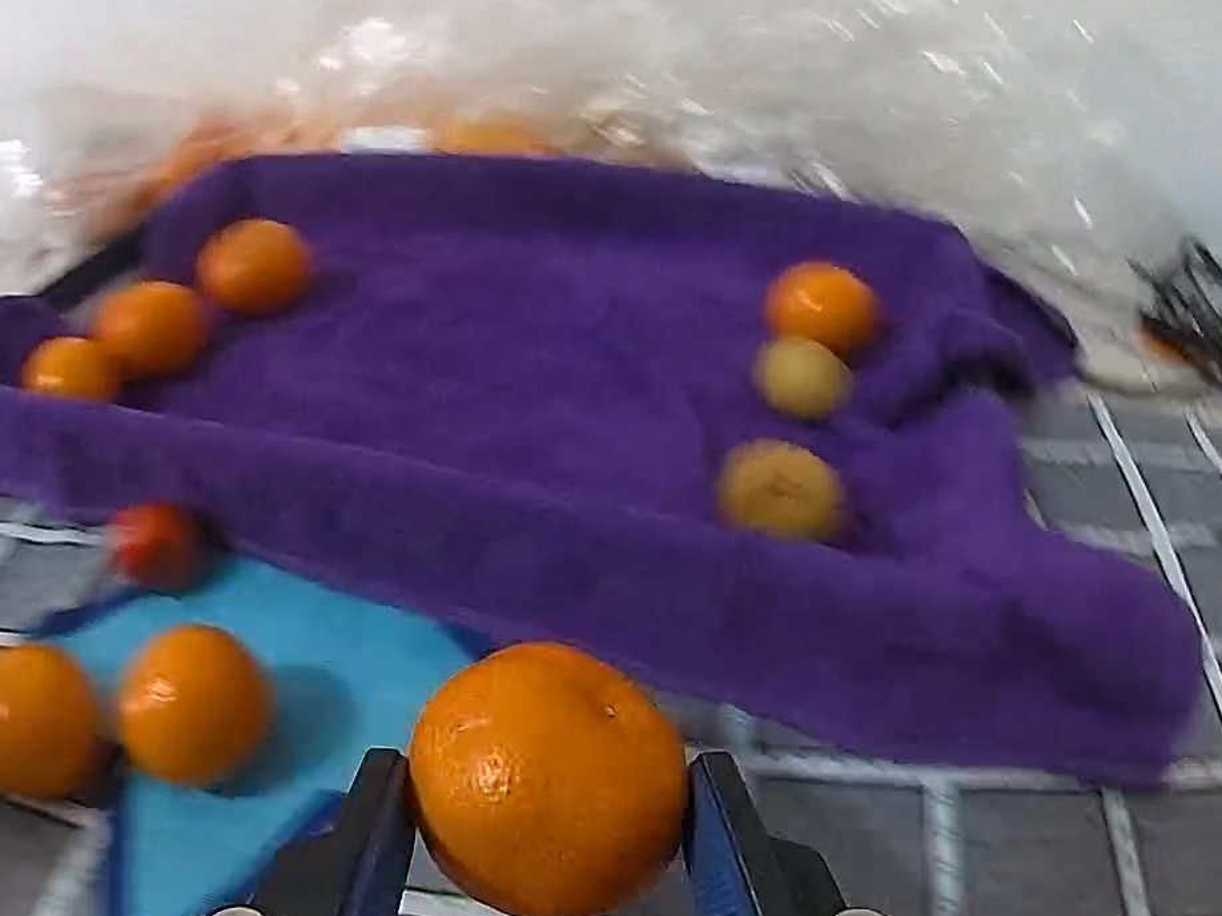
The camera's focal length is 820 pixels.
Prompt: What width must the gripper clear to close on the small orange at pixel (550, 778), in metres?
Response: Approximately 0.038 metres

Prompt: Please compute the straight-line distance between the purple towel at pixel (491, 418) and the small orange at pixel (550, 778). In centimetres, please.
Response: Approximately 14.9 centimetres

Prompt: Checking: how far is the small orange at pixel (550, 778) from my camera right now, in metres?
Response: Approximately 0.099 metres

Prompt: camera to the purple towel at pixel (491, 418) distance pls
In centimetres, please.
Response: Approximately 23.0 centimetres

